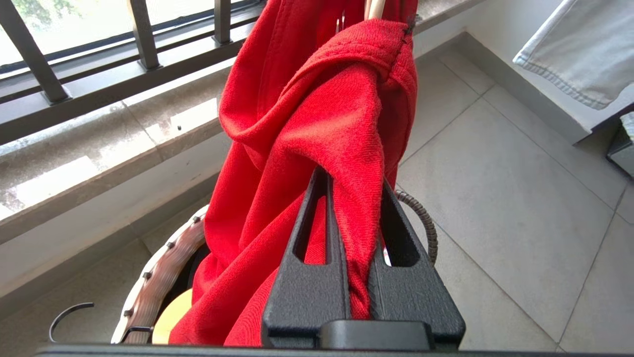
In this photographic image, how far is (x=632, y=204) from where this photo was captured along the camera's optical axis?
1.164 m

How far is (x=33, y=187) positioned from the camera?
1.375 ft

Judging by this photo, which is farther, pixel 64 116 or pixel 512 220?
pixel 512 220

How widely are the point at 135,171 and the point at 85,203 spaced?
3.31 inches

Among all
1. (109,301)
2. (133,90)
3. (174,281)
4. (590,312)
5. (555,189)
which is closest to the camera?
(174,281)

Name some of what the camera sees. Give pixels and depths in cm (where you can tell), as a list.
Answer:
- garment [317, 114]
- pale grey cloth [579, 49]: 59.3 cm
- basket [158, 277]: 36.8 cm

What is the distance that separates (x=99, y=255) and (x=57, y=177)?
0.862 feet

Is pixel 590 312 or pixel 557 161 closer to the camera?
pixel 590 312

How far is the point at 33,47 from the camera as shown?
0.359m

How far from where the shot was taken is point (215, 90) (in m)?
0.572

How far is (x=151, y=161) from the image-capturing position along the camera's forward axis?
50.7 cm

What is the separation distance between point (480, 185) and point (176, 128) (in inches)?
35.39

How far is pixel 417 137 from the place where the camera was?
3.479ft

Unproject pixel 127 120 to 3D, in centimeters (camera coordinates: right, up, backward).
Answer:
(-29.5, 9.9, -49.9)

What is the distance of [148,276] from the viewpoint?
0.349 meters

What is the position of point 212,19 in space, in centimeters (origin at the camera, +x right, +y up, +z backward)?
(-19.3, 30.3, -59.2)

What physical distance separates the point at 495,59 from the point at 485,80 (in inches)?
3.48

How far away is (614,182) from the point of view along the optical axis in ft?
3.944
